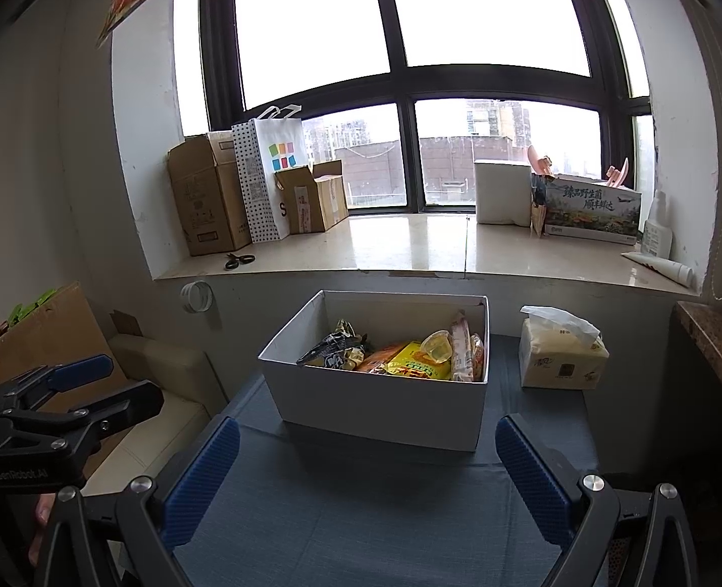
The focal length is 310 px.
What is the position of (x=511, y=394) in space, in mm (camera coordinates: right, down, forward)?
(232, 150, 420)

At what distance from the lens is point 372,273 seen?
598mm

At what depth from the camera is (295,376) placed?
1.230ft

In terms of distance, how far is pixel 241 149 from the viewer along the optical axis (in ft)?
2.74

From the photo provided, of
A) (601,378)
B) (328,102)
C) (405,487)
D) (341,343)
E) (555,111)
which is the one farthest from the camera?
(328,102)

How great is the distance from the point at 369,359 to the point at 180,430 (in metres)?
0.72

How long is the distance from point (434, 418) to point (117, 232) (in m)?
1.11

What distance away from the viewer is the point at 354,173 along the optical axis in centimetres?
110.8

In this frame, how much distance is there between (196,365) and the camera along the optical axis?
86.0 centimetres

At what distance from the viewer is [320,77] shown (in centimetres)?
97.4

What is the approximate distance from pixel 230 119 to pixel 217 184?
1.713 ft

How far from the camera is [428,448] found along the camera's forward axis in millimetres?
358

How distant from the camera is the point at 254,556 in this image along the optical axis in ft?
0.78

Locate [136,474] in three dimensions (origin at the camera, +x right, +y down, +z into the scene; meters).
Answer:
(-0.632, 0.477, 0.582)

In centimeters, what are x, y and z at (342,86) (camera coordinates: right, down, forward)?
(-6.7, -75.3, 94.3)

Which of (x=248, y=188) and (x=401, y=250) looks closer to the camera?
(x=401, y=250)

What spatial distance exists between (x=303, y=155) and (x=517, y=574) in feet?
4.12

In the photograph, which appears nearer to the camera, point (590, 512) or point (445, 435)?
point (590, 512)

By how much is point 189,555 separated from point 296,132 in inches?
47.07

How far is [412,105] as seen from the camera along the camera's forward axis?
36.03 inches

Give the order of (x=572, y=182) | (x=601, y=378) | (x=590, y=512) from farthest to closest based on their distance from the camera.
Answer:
(x=572, y=182)
(x=601, y=378)
(x=590, y=512)

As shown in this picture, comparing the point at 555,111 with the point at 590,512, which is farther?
the point at 555,111

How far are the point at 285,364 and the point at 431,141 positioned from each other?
0.93 metres
